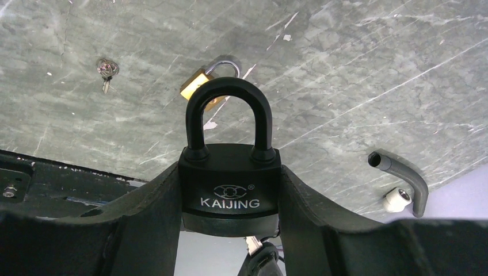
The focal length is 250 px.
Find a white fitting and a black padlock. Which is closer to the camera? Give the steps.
White fitting: pixel (397, 199), depth ≈ 51.3 cm
Black padlock: pixel (229, 172), depth ≈ 12.1 cm
Depths: 12.1 < 51.3
Closer to the camera: black padlock
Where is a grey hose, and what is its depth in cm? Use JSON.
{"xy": [380, 161], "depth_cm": 38.9}
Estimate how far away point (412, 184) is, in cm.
47.8
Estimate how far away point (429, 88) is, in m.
0.316
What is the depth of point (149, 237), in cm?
8.5
